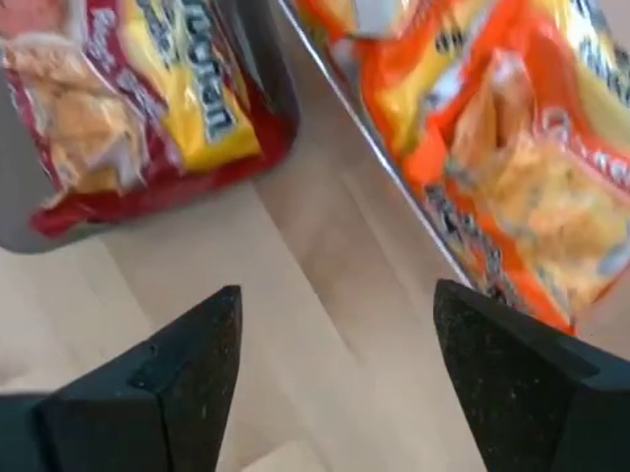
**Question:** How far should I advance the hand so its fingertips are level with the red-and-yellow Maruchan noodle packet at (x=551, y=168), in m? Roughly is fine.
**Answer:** ~0.08 m

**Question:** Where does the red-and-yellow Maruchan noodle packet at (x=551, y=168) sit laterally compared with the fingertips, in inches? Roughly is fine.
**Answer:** 4 in right

